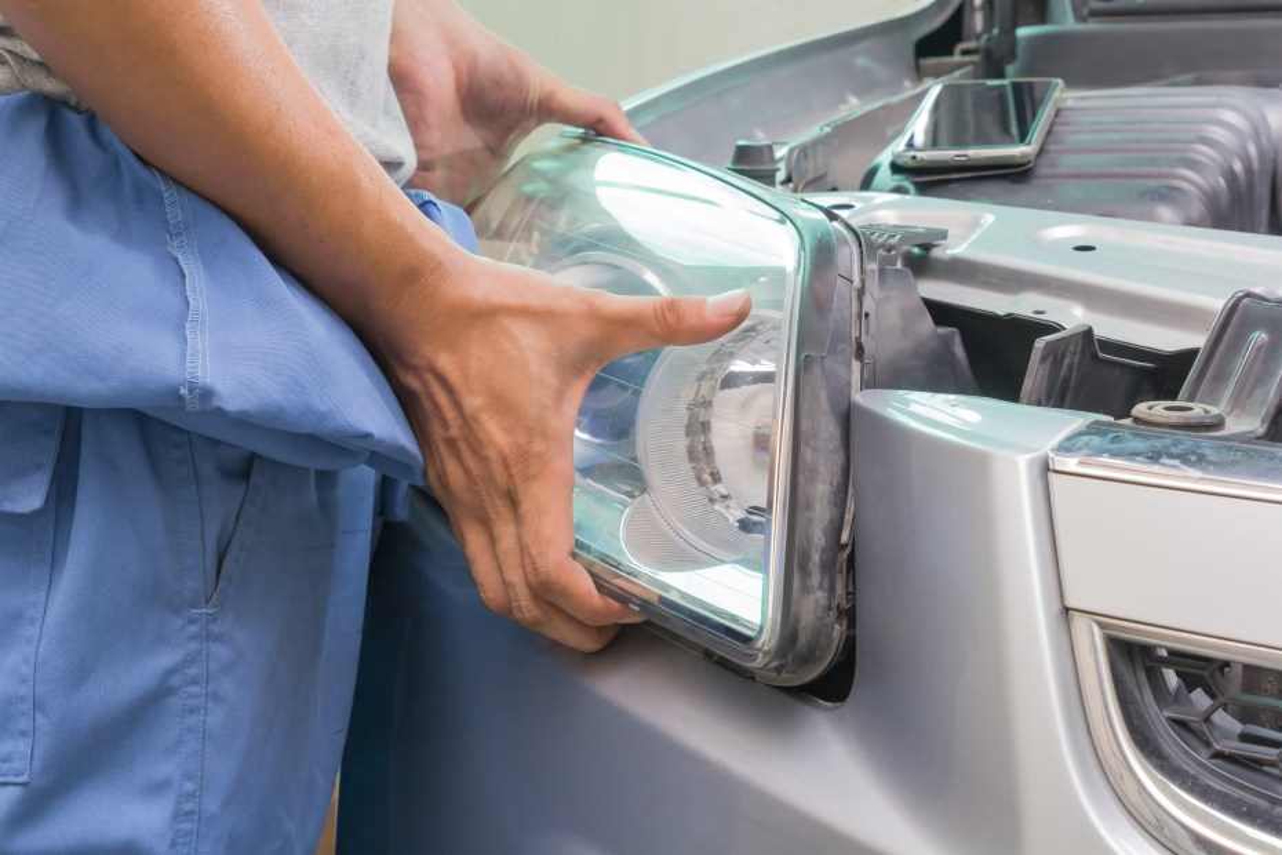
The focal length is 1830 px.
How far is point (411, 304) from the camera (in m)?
1.003
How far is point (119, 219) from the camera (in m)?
0.947
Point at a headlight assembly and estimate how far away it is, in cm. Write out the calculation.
Pixel: (706, 413)
Opposite edges: (632, 148), (789, 681)
Apparent span = sqrt((789 - 632)**2 + (681 - 148)**2) = 556 px
Physical span ~ 30.0 cm
Depth = focal length * physical span / apparent span = 1830 * 30.0 / 556 = 98.7 cm
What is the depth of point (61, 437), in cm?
97.3
